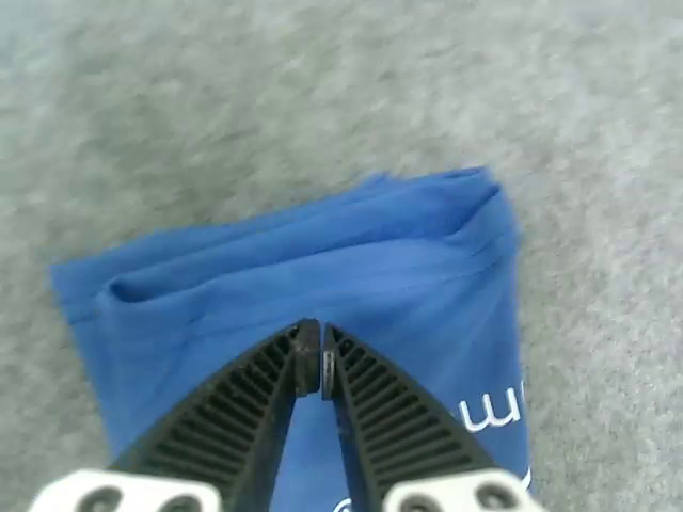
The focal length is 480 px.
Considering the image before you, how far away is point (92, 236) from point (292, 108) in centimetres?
7.9

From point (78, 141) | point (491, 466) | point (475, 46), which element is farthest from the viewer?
point (475, 46)

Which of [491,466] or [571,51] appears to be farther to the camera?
[571,51]

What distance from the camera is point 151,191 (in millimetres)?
161

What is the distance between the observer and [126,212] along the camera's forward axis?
0.526 feet

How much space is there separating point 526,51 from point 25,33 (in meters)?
0.170

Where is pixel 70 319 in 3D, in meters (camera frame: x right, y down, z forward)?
(-0.092, 0.021, 0.158)

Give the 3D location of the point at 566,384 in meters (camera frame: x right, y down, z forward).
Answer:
(0.091, 0.054, 0.205)

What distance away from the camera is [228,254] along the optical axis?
6.10 inches

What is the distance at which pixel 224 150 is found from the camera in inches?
6.45

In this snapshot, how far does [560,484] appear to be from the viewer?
21.2cm

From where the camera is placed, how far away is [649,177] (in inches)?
7.87

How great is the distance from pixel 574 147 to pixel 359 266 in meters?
0.103

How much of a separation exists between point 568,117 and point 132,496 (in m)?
0.190

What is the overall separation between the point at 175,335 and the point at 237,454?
83 mm

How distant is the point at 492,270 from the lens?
0.575 ft

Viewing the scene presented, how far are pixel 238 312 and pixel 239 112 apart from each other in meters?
0.067

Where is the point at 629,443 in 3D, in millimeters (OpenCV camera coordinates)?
(124, 84, 216)

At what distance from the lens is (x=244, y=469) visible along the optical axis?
0.076m

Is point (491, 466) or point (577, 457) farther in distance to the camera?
point (577, 457)

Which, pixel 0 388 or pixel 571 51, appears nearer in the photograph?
pixel 0 388

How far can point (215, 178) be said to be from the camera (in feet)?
0.540

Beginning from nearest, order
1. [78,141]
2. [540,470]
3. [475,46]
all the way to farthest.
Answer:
[78,141] < [475,46] < [540,470]
